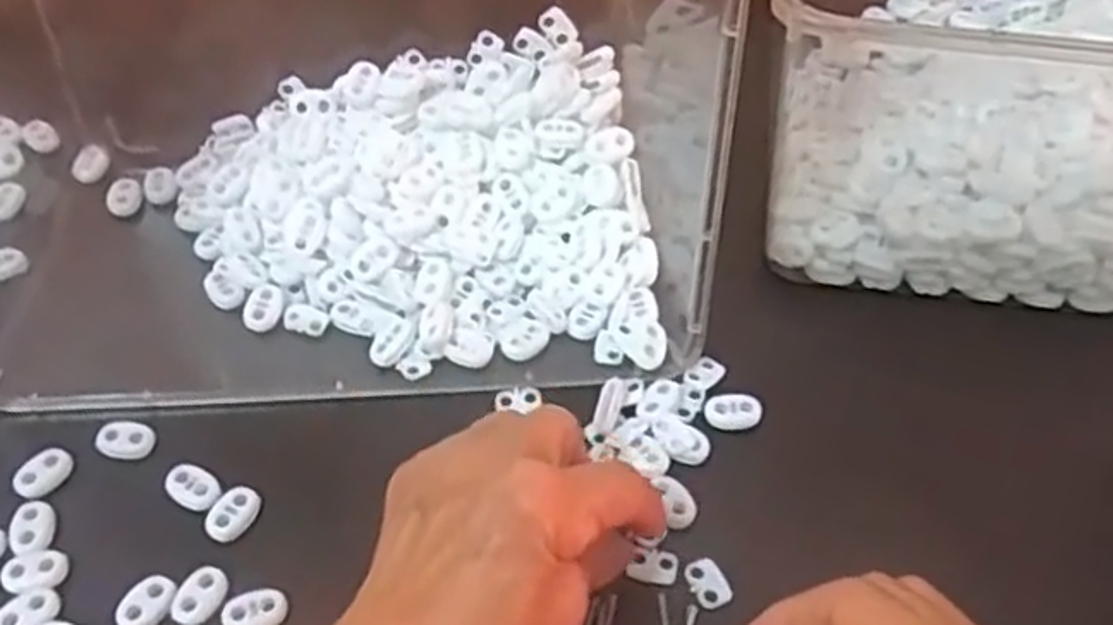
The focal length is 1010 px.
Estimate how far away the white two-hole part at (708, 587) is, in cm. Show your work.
Edges: (695, 560), (719, 608)
Physical size: about 1.9 cm
Apparent size = sqrt((719 - 695)^2 + (608 - 560)^2) = 54 px
Depth = focal length * physical size / apparent size = 1010 * 1.9 / 54 = 35.5 cm
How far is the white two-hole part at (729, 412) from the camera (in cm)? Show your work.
Edges: (703, 412), (762, 412)
Physical size: about 2.4 cm
Apparent size = 762 - 703 = 59 px
Depth = focal length * physical size / apparent size = 1010 * 2.4 / 59 = 41.1 cm
